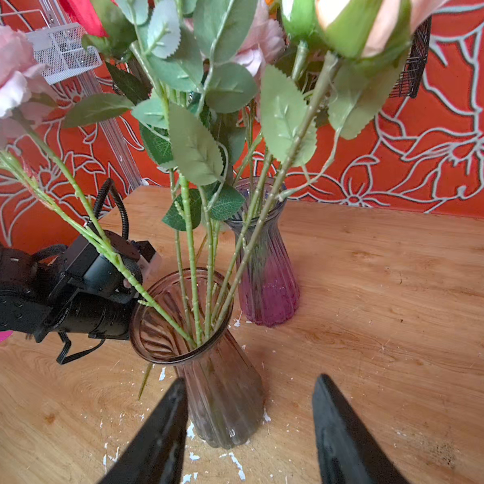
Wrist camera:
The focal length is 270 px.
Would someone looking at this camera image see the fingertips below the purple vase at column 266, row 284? yes
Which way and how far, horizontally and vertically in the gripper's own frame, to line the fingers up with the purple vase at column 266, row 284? 1.8 centimeters to the right, then 16.2 centimeters down
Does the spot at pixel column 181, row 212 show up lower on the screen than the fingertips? no
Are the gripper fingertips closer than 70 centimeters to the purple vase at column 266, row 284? yes
